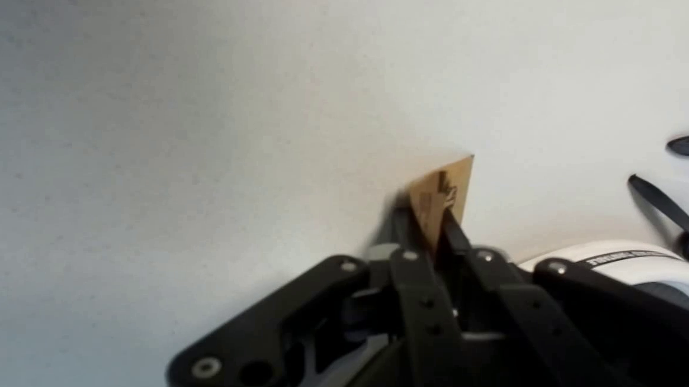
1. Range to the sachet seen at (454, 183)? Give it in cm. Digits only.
16.8
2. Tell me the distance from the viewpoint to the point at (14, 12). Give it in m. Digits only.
0.100
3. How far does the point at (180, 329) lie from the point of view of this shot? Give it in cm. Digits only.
14.3
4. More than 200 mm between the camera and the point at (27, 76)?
No.
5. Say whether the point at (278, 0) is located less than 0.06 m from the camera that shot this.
No.
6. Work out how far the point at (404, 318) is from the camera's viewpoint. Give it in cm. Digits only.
9.2
